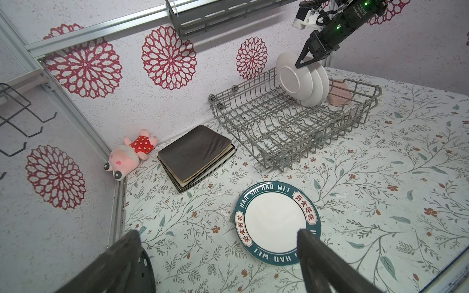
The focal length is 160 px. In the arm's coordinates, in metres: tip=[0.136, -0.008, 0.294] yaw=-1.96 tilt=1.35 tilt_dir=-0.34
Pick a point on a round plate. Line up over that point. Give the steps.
Round plate: pixel (274, 210)
Spot straight below the gripper: below the image
Offset right in the image ≈ 0.071 m
Offset up in the image ≈ 0.165 m
Image right, in the arm's axes = (cos(yaw), sin(yaw)) = (cos(-1.96), sin(-1.96)) = (-0.379, -0.925)
Image up, in the arm's axes = (-sin(yaw), cos(yaw)) = (0.925, -0.379)
Move = offset right · image right + offset up · image up = 0.071 · (-0.379, -0.925) + 0.165 · (0.925, -0.379) = (0.126, -0.128) m
Goal = tip + move = (0.136, -0.008) + (0.126, -0.128) = (0.262, -0.136) m
Distance to move = √(0.126² + (-0.128)²) = 0.180 m
Already lined up (within 0.02 m)? 0.180 ≥ 0.02, so no
